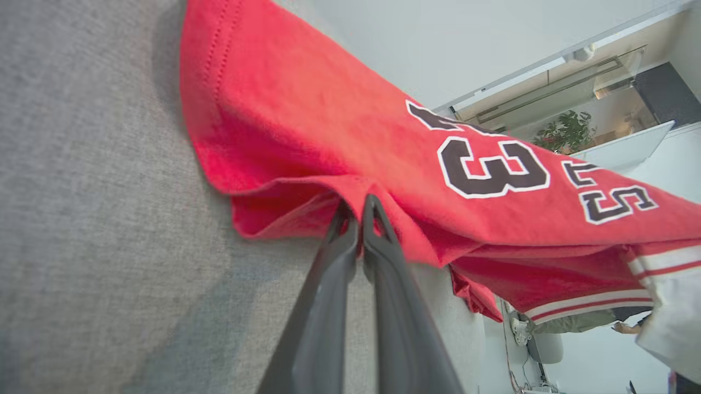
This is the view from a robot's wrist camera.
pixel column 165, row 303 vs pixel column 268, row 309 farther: pixel column 268, row 309
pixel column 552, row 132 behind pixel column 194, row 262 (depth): 4.022 m
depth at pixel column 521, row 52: 0.691 m
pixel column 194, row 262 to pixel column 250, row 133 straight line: 0.058 m
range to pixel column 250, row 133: 0.119 m
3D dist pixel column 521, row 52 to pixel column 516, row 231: 0.758 m
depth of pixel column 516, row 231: 0.151 m
